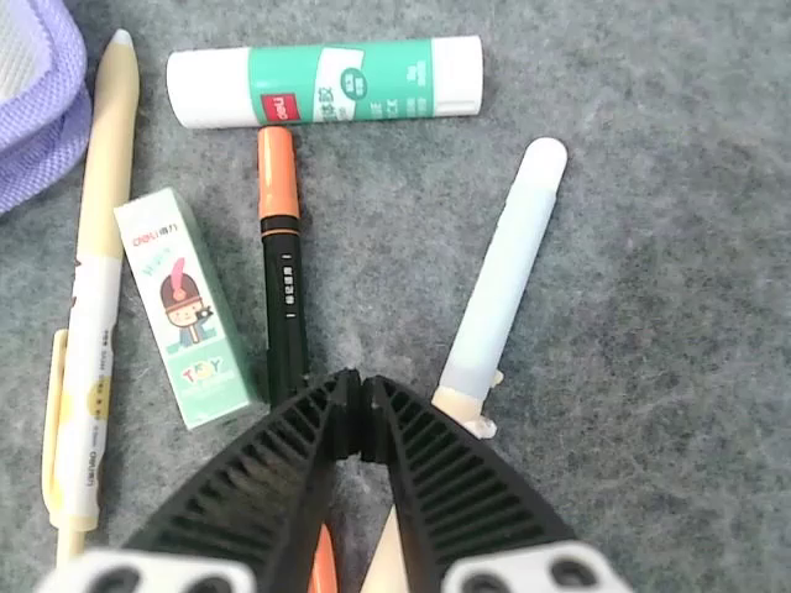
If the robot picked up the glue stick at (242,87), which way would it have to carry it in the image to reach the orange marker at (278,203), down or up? down
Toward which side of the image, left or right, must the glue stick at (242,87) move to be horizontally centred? right
